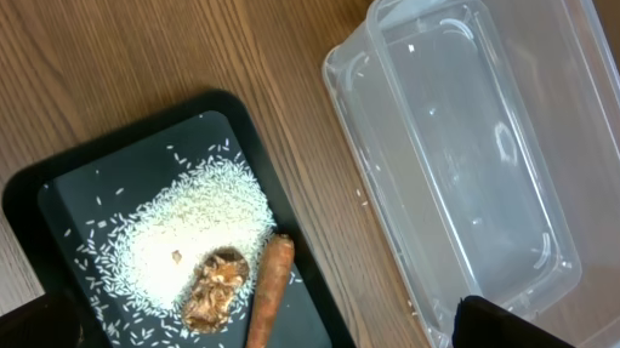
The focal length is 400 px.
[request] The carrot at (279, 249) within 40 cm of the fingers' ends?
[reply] yes
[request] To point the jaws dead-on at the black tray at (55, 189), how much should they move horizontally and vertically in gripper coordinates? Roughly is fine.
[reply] left: 17 cm / down: 8 cm
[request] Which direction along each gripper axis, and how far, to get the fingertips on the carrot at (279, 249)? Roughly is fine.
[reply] right: 1 cm / down: 13 cm / forward: 19 cm
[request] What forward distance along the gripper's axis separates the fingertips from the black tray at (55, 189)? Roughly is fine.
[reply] 20 cm
